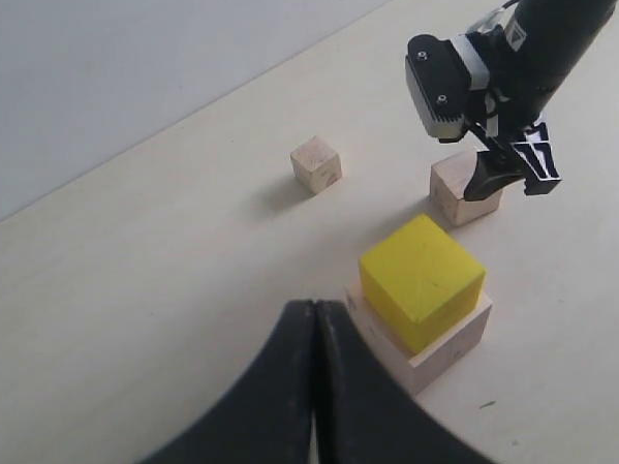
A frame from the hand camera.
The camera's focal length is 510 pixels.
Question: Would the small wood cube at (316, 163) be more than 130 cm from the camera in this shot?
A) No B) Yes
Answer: A) No

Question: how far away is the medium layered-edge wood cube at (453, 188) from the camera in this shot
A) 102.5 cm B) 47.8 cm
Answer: B) 47.8 cm

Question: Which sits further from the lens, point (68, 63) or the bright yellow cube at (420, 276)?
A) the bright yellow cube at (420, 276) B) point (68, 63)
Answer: B) point (68, 63)

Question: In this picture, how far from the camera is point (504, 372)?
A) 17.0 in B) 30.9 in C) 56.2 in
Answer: A) 17.0 in

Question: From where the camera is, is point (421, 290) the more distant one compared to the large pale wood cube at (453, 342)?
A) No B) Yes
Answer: A) No

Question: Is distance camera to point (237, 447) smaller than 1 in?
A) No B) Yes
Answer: A) No

